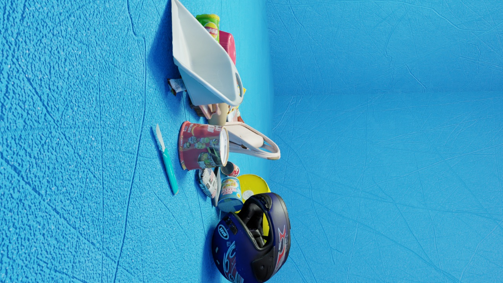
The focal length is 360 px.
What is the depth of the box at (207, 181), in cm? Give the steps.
Edges: (205, 168), (211, 198)
Physical span: about 9.5 cm
Span in the image = sqrt((211 - 205)^2 + (198 - 168)^2) = 31 px
Distance = focal length * physical span / span in the image = 360 * 9.5 / 31 = 110.3 cm
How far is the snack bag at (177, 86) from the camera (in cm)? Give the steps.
Edges: (168, 78), (176, 95)
Physical span: about 4.5 cm
Span in the image = sqrt((176 - 168)^2 + (95 - 78)^2) = 19 px
Distance = focal length * physical span / span in the image = 360 * 4.5 / 19 = 85.3 cm
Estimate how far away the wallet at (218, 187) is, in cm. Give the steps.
Edges: (218, 167), (215, 206)
Physical span: about 14.1 cm
Span in the image = sqrt((218 - 215)^2 + (206 - 167)^2) = 39 px
Distance = focal length * physical span / span in the image = 360 * 14.1 / 39 = 130.2 cm
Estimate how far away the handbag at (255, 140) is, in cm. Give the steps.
Edges: (225, 123), (279, 158)
Physical span: about 22.4 cm
Span in the image = sqrt((279 - 225)^2 + (158 - 123)^2) = 64 px
Distance = focal length * physical span / span in the image = 360 * 22.4 / 64 = 126.0 cm
